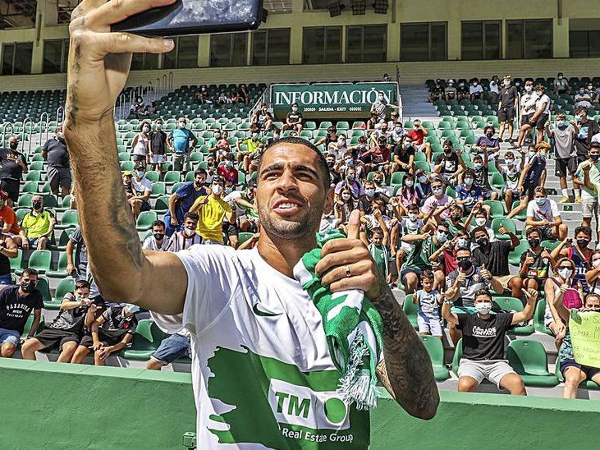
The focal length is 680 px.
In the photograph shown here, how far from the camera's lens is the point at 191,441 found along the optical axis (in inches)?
152

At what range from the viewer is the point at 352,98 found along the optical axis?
19755 millimetres

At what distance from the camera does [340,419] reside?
164 cm

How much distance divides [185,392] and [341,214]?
5636mm

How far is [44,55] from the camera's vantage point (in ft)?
106

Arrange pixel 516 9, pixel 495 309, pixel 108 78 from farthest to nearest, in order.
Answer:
pixel 516 9
pixel 495 309
pixel 108 78

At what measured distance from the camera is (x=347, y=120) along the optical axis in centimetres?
1990

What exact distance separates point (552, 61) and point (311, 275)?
94.6 ft

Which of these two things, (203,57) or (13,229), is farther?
(203,57)

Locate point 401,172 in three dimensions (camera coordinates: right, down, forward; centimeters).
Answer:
(179, -92, 1221)

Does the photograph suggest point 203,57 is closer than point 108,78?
No

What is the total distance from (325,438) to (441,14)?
2979 cm

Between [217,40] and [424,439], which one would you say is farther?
[217,40]

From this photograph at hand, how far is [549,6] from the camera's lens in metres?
28.7

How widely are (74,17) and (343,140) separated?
13.0 m

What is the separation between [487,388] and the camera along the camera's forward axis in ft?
20.4

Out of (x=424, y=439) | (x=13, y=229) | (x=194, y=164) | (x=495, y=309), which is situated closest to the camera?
(x=424, y=439)

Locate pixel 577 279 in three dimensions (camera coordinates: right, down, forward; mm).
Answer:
(2922, 577, 7432)

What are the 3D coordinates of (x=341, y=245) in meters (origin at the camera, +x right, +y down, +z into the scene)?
(0.09, 0.04, 1.49)

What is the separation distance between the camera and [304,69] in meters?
29.3

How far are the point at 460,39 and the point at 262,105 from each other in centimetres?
1240

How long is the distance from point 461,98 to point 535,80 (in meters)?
4.38

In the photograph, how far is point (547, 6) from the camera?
2871 cm
